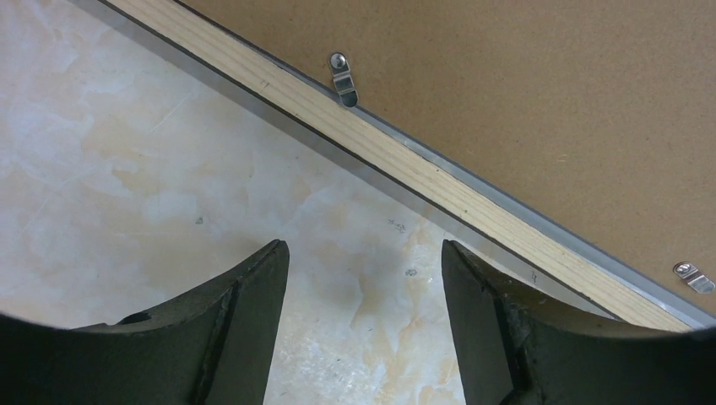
Looking at this photo, what's the depth of the surface at (206, 39) (inches)?
6.0

Looking at this photo, what's the depth of the surface at (251, 102) (inches)?
6.9

Looking at this photo, what's the depth of the surface at (565, 65) (inches)?
7.5

